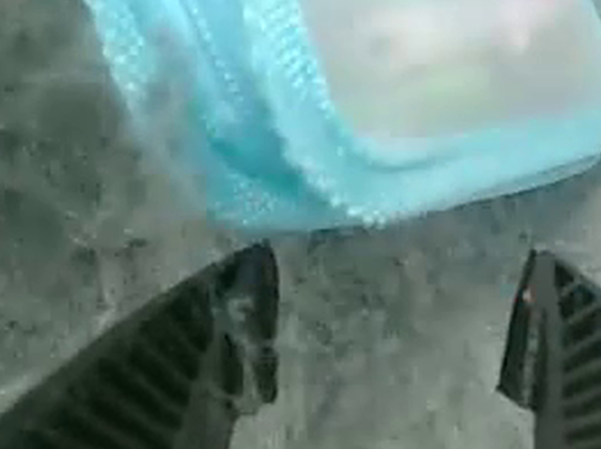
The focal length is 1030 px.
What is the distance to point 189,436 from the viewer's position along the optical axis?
102 mm

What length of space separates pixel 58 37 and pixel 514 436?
13.7 centimetres

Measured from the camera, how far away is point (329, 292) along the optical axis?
0.773 ft

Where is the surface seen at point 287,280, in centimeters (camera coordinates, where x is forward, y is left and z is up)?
(23.2, 0.3, -1.2)

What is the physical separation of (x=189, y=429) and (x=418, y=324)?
14.5 cm

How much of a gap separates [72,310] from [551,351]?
0.123 meters

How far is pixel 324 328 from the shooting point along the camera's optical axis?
232 mm

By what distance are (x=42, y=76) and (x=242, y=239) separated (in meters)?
0.055

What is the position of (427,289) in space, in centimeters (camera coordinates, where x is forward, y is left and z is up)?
(24.6, -3.0, -1.5)

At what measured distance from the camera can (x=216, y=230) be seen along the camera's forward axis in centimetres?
22.8

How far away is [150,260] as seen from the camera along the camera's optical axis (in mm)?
221

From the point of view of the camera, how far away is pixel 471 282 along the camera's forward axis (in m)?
0.252

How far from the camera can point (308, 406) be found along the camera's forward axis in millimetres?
225

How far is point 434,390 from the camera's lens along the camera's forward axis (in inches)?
9.40

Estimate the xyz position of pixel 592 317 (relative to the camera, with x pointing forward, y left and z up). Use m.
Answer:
(0.118, -0.033, -0.011)

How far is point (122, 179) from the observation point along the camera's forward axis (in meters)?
0.224
